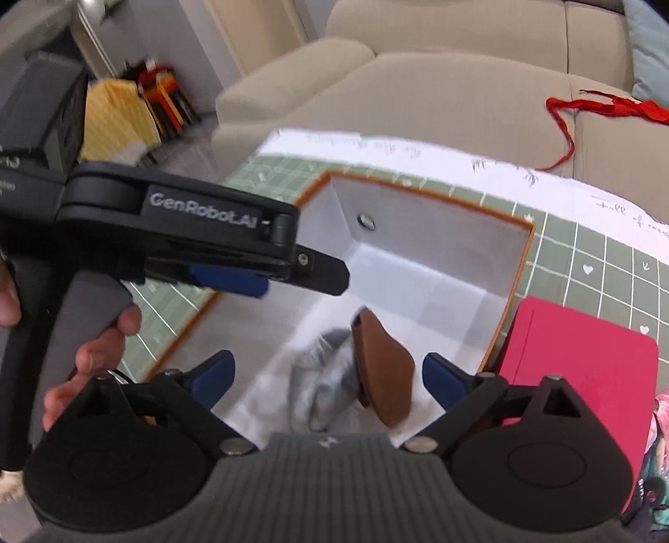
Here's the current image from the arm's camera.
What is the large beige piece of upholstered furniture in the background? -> A sofa
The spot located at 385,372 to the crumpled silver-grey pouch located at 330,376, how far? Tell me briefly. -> 5.9 centimeters or so.
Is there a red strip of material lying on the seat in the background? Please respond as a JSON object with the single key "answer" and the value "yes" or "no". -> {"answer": "yes"}
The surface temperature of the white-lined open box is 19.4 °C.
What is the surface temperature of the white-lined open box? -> The surface temperature of the white-lined open box is 19.4 °C.
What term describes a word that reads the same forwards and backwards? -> A palindrome
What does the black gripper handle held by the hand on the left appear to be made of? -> It appears to be made of plastic.
